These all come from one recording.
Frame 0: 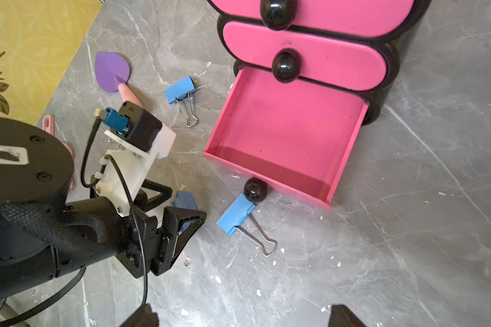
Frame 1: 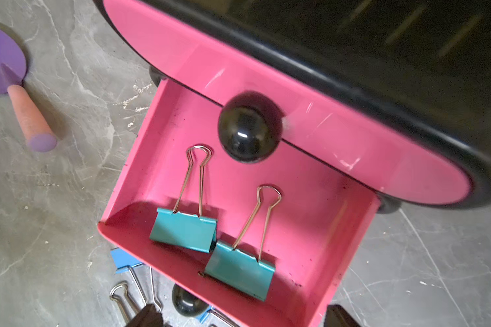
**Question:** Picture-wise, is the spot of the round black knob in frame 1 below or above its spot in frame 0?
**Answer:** above

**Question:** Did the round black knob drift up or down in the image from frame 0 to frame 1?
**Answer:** up

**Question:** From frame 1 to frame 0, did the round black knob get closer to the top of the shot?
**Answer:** no

